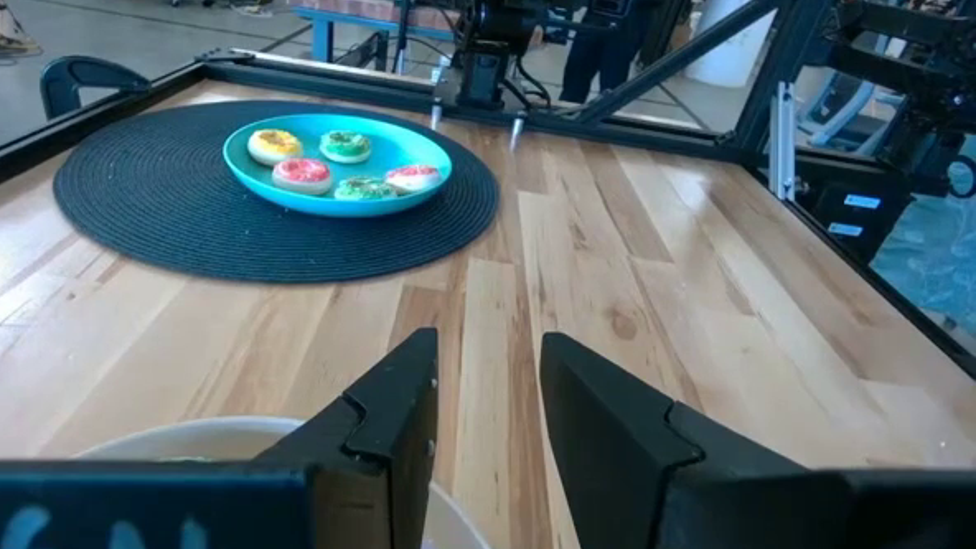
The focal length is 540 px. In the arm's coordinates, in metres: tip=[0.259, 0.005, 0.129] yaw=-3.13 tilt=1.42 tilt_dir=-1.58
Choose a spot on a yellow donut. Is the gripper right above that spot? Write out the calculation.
Yellow donut: at (274, 145)
Going straight down, the gripper lands: below the image
Gap right in the image ≈ -0.167 m
Gap up in the image ≈ 0.400 m
Image right, in the arm's axes = (cos(yaw), sin(yaw)) = (cos(-3.13), sin(-3.13)) = (-1.000, -0.012)
Image up, in the arm's axes = (-sin(yaw), cos(yaw)) = (0.012, -1.000)
Move = gap right * image right + gap up * image up = -0.167 * (-1.000, -0.012) + 0.400 * (0.012, -1.000) = (0.172, -0.398) m
Target = tip + move = (0.259, 0.005) + (0.172, -0.398) = (0.431, -0.393) m
Length of the move = sqrt(0.172^2 + (-0.398)^2) = 0.434 m
Lined up (within 0.02 m)? 0.434 >= 0.02, so no
